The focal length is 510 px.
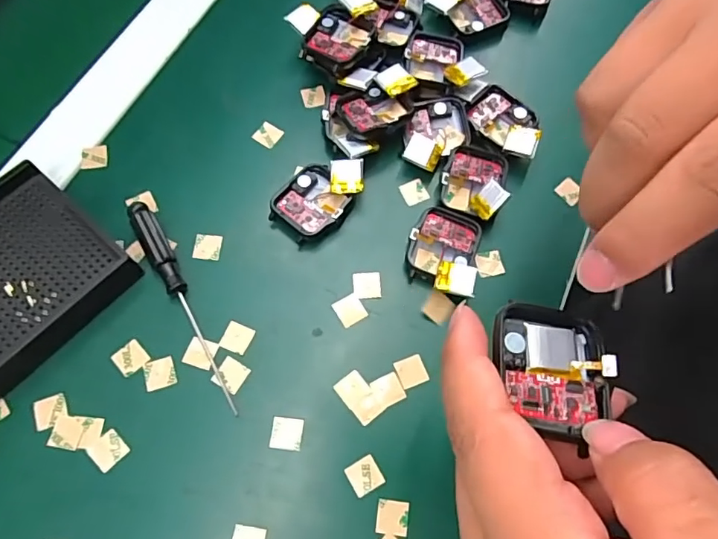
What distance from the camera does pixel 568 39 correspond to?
394mm

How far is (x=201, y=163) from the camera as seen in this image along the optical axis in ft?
1.078

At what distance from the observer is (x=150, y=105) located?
13.39 inches

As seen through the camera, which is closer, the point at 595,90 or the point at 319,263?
the point at 595,90

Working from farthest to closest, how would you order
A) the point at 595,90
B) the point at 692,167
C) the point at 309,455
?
the point at 309,455
the point at 595,90
the point at 692,167

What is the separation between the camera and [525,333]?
0.569ft

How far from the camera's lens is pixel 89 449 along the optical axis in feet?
0.848

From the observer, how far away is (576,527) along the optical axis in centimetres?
12.4

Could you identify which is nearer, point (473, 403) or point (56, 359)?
point (473, 403)

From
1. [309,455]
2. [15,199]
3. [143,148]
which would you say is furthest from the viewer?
[143,148]

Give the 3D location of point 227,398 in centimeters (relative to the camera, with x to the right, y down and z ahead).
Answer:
(-6.9, 6.8, 27.1)

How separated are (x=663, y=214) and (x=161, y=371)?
24.1cm

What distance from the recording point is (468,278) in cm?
28.4

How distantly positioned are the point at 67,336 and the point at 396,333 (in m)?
0.180

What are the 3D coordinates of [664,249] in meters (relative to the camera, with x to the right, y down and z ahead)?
(0.085, -0.005, 0.143)

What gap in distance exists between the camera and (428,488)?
26.0 cm

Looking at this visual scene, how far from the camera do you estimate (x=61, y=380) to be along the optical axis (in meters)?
0.271

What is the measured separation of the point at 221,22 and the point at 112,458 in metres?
0.295

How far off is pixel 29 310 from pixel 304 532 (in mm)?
182

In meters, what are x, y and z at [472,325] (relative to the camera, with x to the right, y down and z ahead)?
(0.037, 0.018, 0.169)

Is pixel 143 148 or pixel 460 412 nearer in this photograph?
pixel 460 412

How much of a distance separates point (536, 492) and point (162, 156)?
29.0 centimetres

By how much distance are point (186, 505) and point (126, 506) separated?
0.095ft
